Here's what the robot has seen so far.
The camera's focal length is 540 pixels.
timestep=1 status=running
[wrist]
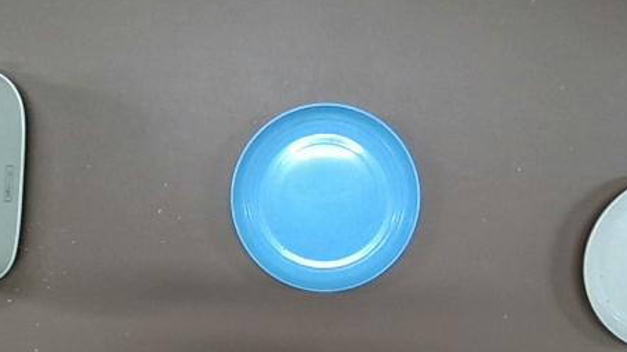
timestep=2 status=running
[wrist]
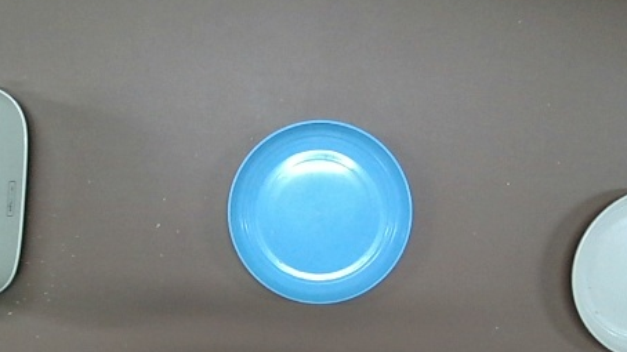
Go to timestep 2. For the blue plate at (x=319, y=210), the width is 20cm.
